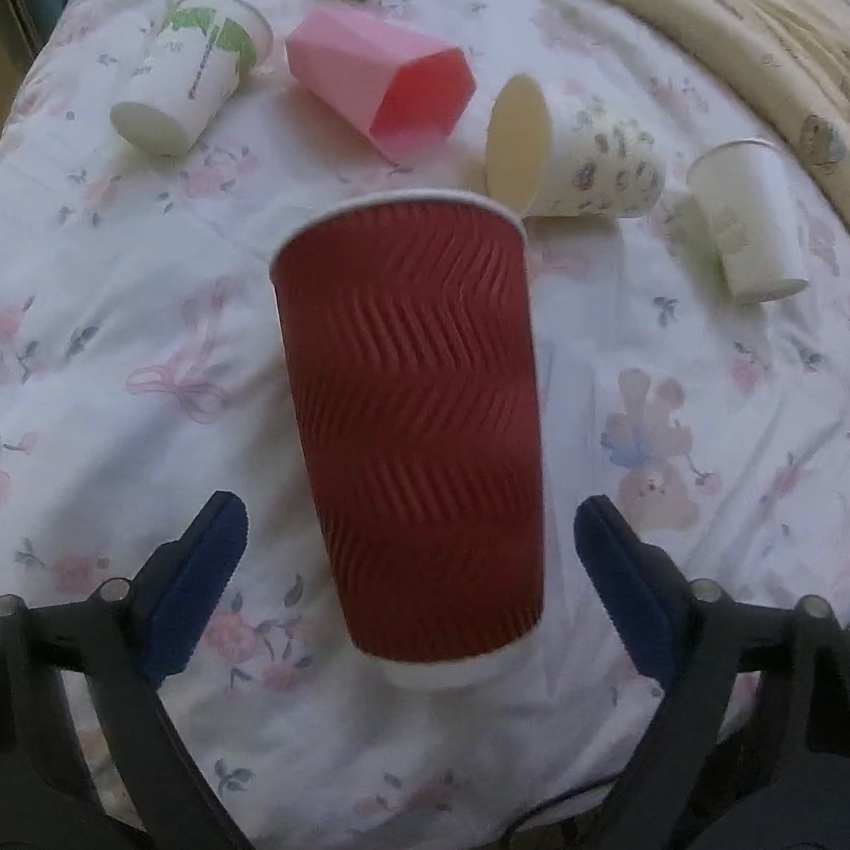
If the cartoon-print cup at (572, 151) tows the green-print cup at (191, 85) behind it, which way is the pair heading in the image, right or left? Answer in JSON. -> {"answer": "right"}
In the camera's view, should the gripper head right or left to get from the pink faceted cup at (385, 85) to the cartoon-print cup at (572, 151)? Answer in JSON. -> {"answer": "right"}
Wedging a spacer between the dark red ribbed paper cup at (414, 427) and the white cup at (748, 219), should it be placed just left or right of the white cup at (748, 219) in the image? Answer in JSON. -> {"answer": "left"}
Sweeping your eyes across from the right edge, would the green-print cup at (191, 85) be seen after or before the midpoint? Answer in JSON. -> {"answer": "after"}
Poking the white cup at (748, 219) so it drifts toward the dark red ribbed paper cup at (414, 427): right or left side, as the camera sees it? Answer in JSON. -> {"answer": "right"}
